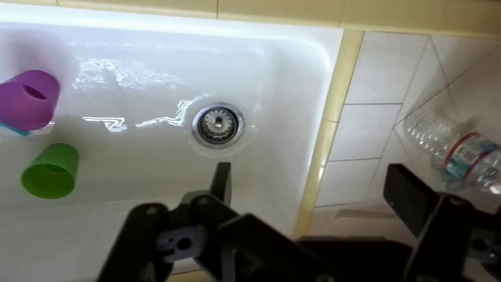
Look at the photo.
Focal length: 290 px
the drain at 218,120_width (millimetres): 110
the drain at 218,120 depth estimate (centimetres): 60.7
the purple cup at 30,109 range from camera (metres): 0.471
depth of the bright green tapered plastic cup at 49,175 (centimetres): 52.3
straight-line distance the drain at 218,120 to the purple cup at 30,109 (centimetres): 32.2
